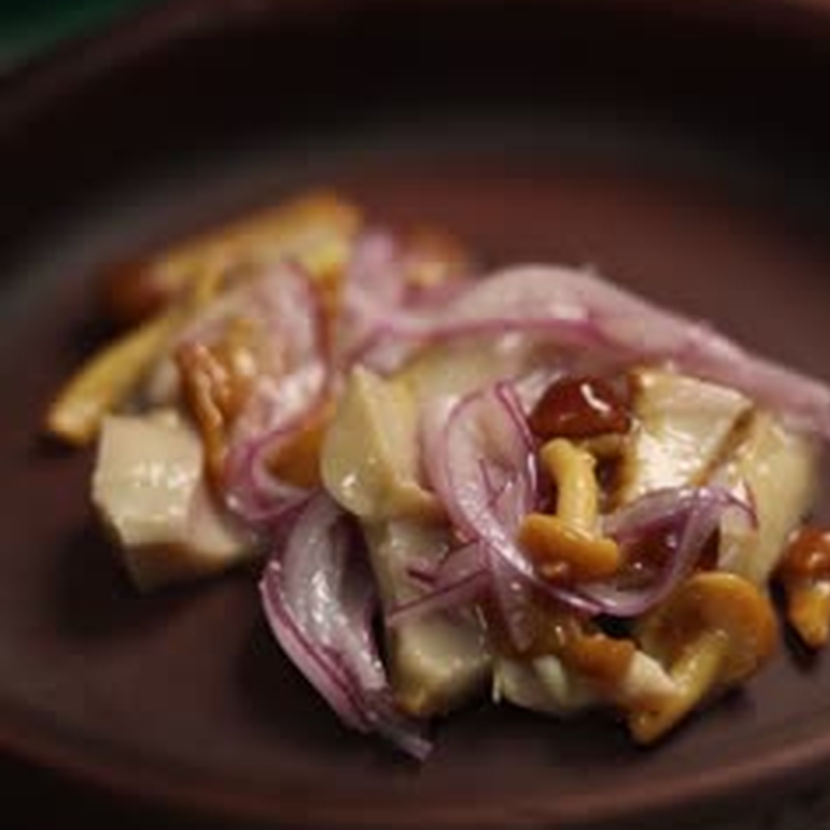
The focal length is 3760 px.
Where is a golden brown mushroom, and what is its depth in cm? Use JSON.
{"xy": [705, 646], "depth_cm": 54.8}
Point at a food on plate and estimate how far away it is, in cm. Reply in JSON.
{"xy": [460, 474], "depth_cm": 56.4}
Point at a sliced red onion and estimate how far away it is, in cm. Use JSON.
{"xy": [611, 330], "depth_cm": 59.4}
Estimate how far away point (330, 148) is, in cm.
68.2
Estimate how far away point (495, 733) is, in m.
0.550
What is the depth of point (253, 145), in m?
0.680
